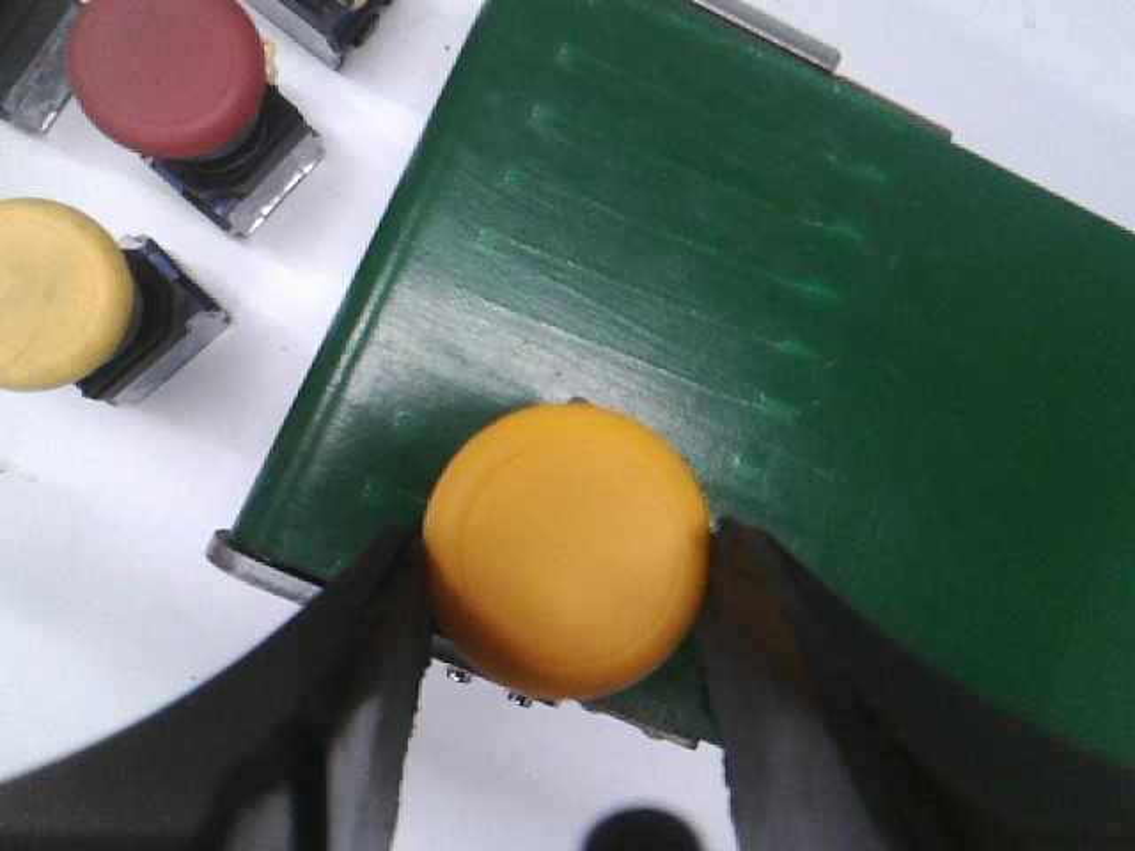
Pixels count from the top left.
Input: If this photo were mirrored left-to-right, would the red button seen at <167, 71> then appear to the left of the yellow button seen at <564, 530>? Format: JSON
Output: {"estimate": "no"}
Input: A bar sliding in from the left side of the image would reach which one last, the yellow button seen at <564, 530> or the red button seen at <167, 71>? Format: JSON
Output: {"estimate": "the yellow button"}
Input: If pixel rows were numbered from the bottom of the photo upward, which of the yellow button seen at <564, 530> or the red button seen at <167, 71> would sit on a lower-numbered row? Format: JSON
Output: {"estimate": "the yellow button"}
Input: If you slide a card upward over the picture from the bottom, which of the red button seen at <167, 71> or the yellow button seen at <564, 530> disappears sooner? Format: JSON
Output: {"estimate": "the yellow button"}
